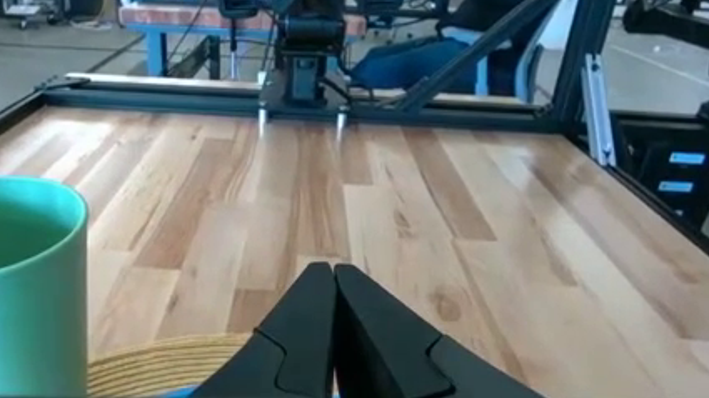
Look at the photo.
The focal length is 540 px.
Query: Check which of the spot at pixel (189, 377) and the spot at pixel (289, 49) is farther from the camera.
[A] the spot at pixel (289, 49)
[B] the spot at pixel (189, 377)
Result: A
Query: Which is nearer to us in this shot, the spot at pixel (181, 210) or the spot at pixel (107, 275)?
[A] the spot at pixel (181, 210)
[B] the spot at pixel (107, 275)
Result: B
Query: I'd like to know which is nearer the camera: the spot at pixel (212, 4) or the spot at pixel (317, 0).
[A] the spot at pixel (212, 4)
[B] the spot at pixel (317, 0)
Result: B
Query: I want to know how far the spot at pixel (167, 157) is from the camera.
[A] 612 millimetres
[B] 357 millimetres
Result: A
